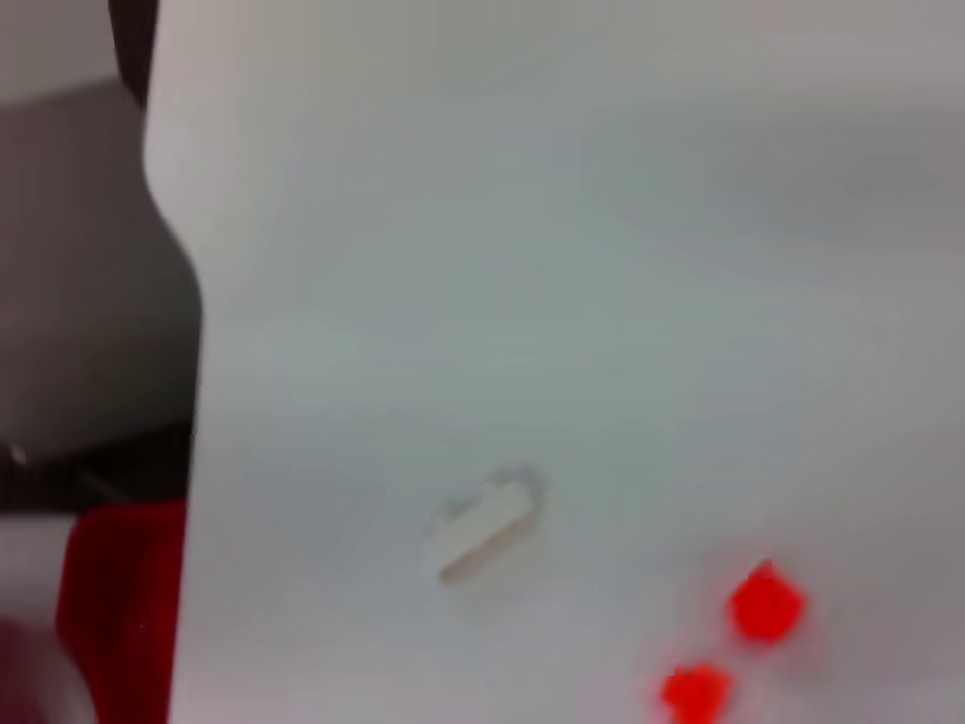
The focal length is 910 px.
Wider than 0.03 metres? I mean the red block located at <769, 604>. No.
